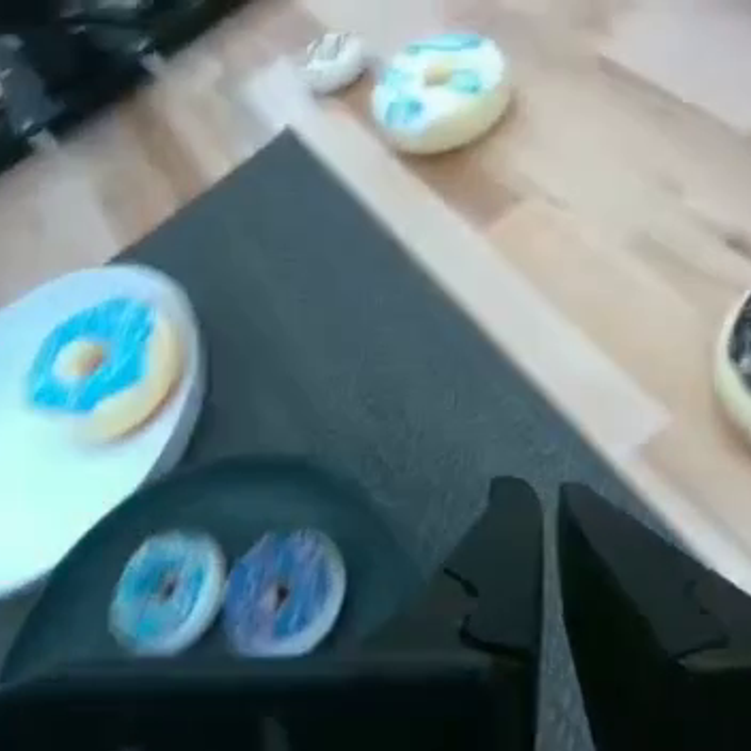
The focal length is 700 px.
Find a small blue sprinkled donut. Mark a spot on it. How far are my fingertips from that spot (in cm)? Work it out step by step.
Where the fingertips would meet: at (548, 507), depth ≈ 10.9 cm
Small blue sprinkled donut: at (105, 363), depth ≈ 35.2 cm
Forward = object depth - fingertip depth = 35.2 - 10.9 = 24.3 cm
Right of the fingertips ≈ -20.2 cm
Down from the fingertips ≈ -3.2 cm
Straight-line distance = sqrt(forward^2 + right^2 + down^2) = sqrt(24.3^2 + (-20.2)^2 + (-3.2)^2) = 31.8 cm
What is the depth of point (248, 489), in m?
0.307
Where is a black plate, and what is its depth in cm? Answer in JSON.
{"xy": [237, 498], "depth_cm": 30.9}
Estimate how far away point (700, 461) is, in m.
0.271
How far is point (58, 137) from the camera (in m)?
0.555
